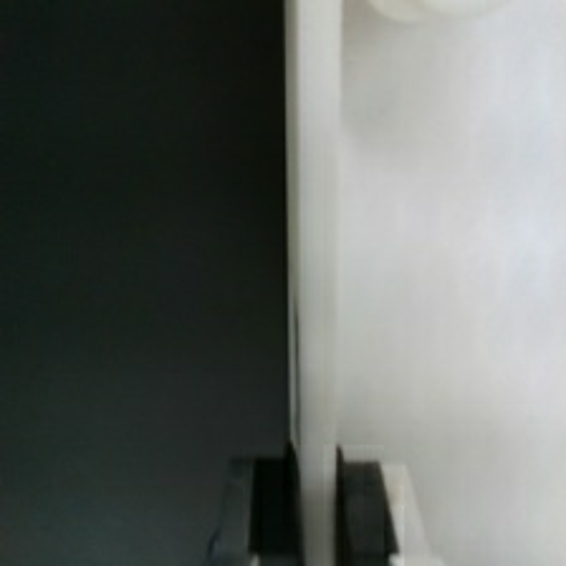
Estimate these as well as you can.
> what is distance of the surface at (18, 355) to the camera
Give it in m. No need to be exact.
about 0.14 m
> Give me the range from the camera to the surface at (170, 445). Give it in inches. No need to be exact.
about 6 in
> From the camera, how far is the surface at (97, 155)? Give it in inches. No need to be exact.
about 5 in
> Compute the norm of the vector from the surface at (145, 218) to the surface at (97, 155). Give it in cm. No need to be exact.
about 2 cm
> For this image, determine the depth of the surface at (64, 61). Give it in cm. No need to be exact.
about 12 cm
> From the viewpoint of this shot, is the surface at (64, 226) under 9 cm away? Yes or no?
no
